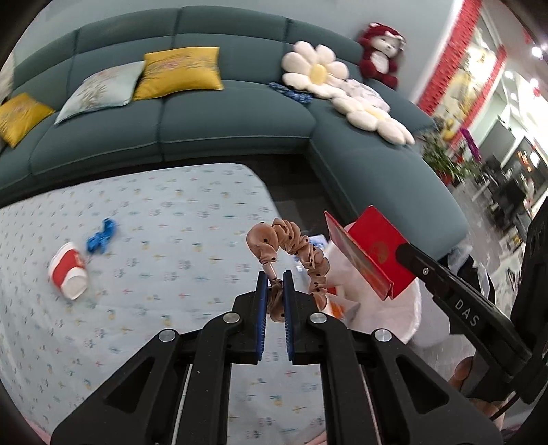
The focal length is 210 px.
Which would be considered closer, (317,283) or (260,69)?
(317,283)

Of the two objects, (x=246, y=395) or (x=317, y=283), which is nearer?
(x=317, y=283)

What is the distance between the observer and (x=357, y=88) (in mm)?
1199

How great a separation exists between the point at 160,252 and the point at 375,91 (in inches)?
69.48

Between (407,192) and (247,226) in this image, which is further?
(407,192)

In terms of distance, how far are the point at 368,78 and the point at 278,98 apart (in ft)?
3.41

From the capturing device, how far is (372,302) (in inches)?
18.71

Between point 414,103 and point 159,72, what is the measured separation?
1.84 metres

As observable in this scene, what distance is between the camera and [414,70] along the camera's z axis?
1097mm

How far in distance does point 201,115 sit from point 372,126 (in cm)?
77.0

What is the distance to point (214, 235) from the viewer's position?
0.36 metres

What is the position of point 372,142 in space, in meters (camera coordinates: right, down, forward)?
(0.439, -0.362, 0.833)

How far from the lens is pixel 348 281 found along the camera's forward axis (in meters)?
0.51

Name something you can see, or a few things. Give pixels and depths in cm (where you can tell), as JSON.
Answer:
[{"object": "small blue scrap", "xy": [101, 236], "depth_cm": 28.1}, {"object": "pale blue patterned cloth", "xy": [144, 259], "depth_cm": 30.0}, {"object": "large corner sofa", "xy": [192, 136], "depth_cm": 73.0}, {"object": "brown dotted scrunchie headband", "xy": [291, 250]}]

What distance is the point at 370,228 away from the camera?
16.5 cm

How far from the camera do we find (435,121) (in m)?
1.50

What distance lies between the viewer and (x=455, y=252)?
800 mm

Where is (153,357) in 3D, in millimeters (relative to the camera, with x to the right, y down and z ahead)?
(-41, 45, 51)
